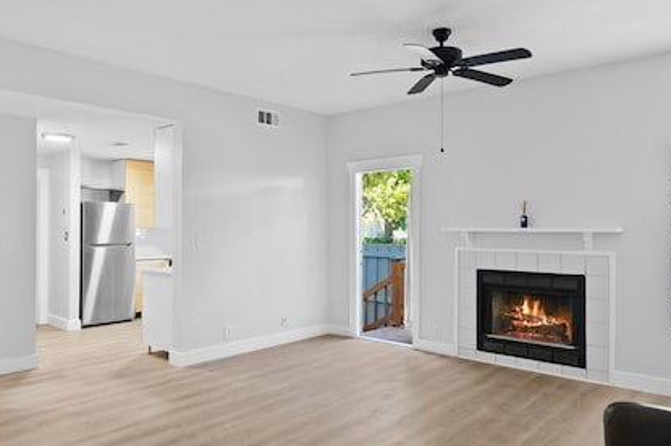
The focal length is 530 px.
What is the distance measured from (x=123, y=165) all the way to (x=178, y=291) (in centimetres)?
395

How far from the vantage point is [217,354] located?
5.55 metres

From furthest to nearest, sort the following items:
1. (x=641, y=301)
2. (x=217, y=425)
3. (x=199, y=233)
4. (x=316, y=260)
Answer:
(x=316, y=260)
(x=199, y=233)
(x=641, y=301)
(x=217, y=425)

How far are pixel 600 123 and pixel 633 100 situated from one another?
1.01ft

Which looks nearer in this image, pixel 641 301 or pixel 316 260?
pixel 641 301

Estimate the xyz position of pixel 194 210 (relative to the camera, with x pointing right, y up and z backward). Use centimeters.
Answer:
(-144, 12, -539)

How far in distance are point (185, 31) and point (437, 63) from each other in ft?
6.17

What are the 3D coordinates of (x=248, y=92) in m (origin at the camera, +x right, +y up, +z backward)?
(-0.95, 1.42, -5.77)

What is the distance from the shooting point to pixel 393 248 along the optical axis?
7632 millimetres

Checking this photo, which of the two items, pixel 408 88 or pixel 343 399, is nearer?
pixel 343 399

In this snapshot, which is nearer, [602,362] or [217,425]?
[217,425]

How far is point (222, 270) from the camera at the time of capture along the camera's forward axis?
18.6ft

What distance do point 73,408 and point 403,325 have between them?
4464 millimetres

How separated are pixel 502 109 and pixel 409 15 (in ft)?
7.04

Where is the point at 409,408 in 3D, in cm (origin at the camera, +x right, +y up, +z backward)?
(56, -141, -404)

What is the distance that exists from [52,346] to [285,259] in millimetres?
2906

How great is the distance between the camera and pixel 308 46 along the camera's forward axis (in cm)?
430

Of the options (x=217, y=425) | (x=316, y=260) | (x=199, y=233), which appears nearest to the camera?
(x=217, y=425)

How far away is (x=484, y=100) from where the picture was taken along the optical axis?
5.55m

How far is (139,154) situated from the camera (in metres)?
8.06

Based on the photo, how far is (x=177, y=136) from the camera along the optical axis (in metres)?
5.32

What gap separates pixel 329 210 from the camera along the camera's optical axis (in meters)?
6.97

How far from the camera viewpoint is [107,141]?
6800 millimetres
